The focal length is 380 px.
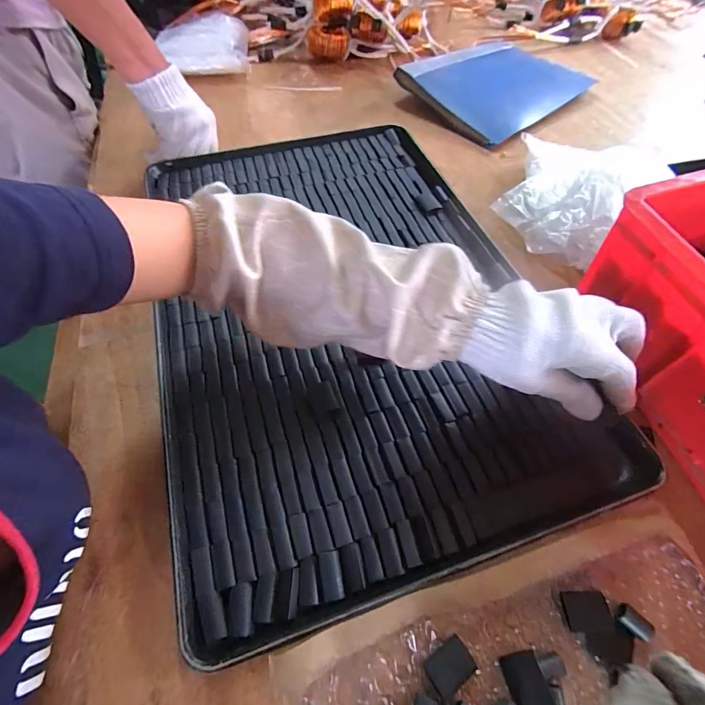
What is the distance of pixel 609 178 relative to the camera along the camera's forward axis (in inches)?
18.00

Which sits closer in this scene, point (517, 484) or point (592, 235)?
point (517, 484)

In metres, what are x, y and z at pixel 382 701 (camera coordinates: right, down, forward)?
(0.019, 0.227, 0.244)

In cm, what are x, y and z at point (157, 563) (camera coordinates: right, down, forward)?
(-15.4, 16.7, 29.7)

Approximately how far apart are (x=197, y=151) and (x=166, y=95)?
2.82 inches

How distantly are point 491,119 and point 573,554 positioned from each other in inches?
25.21

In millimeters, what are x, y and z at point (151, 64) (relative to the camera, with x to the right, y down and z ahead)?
(-256, -367, 479)

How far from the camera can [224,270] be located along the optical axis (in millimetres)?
263

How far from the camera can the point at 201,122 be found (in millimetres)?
535

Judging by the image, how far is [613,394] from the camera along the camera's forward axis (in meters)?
0.271

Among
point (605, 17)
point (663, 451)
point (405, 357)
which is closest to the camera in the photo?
point (405, 357)

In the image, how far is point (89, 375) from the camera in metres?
0.385

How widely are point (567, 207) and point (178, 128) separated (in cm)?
52.9

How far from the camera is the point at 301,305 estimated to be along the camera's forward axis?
0.980ft

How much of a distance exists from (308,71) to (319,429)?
0.763m

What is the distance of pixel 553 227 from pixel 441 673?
1.535 feet

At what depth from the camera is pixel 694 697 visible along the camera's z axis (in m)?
0.135

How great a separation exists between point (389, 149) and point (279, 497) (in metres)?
0.520

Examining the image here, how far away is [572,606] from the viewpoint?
27.7 centimetres

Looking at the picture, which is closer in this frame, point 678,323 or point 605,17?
point 678,323

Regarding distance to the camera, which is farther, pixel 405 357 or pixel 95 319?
pixel 95 319

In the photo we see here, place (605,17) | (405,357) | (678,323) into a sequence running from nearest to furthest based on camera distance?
(405,357), (678,323), (605,17)

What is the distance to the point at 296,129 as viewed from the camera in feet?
2.100
